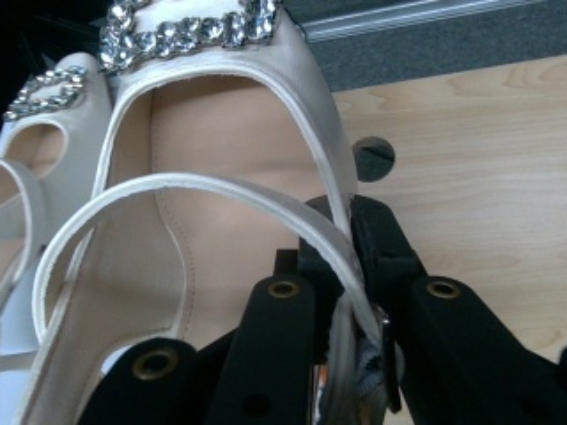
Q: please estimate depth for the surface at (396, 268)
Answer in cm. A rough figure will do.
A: 8 centimeters or so.
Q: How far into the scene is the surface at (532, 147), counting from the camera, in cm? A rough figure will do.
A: Approximately 33 centimeters.
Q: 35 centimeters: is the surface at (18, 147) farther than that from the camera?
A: No.
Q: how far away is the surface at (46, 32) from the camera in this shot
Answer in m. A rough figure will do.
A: The depth is 1.26 meters.
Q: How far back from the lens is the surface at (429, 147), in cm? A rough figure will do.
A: It's roughly 36 centimeters from the lens.
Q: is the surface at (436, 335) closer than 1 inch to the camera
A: No.
